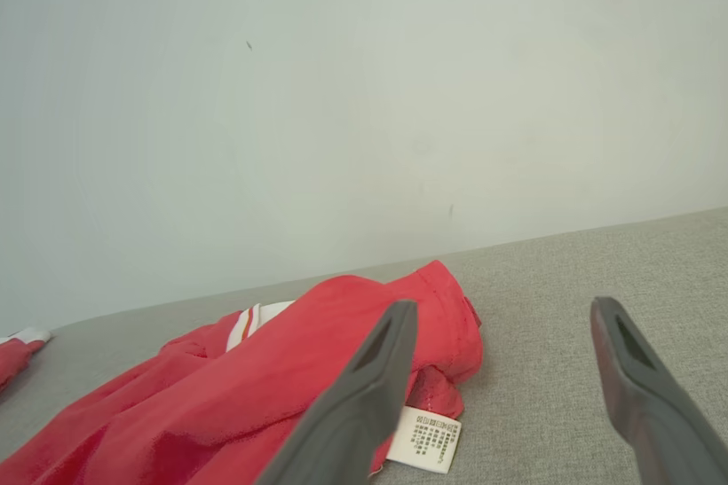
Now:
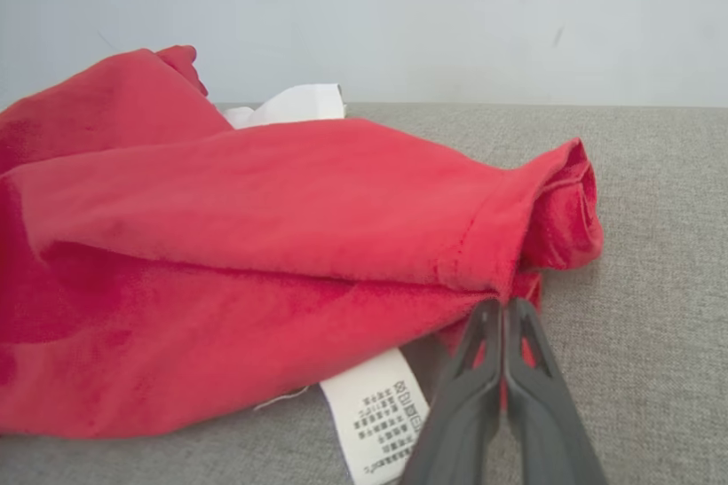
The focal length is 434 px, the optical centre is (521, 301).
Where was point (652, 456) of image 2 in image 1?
[488, 400]
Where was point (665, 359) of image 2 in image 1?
[498, 361]
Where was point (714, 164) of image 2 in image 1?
[537, 267]
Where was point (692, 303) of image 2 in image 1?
[514, 335]
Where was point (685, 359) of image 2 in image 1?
[508, 359]
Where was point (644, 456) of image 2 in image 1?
[484, 401]
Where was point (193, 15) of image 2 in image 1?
[179, 221]
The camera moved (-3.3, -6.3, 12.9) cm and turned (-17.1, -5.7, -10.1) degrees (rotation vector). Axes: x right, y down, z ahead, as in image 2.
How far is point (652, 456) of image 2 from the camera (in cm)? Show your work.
In image 1: (488, 400)
Lens distortion: small
With the camera's turn undone = (488, 400) rotated by (17.1, 5.7, 10.1) degrees = (526, 266)
Disparity in y = 266 − 456 = -190 px
Pixels from centre = 266 − 301 = -35 px
Depth = (focal length × move down − pixels from centre × move ahead) ÷ disparity = (434 × (-6.3) − (-35) × 12.9) ÷ (-190) = (-2734.2 − (-451.5)) ÷ (-190) = -2282.7 ÷ (-190) = 12.0 cm
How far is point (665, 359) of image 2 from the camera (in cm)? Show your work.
In image 1: (498, 361)
Lens distortion: small
With the camera's turn undone = (498, 361) rotated by (17.1, 5.7, 10.1) degrees = (543, 230)
Disparity in y = 230 − 359 = -129 px
Pixels from centre = 230 − 301 = -71 px
Depth = (focal length × move down − pixels from centre × move ahead) ÷ disparity = (434 × (-6.3) − (-71) × 12.9) ÷ (-129) = (-2734.2 − (-915.9)) ÷ (-129) = -1818.3 ÷ (-129) = 14.1 cm
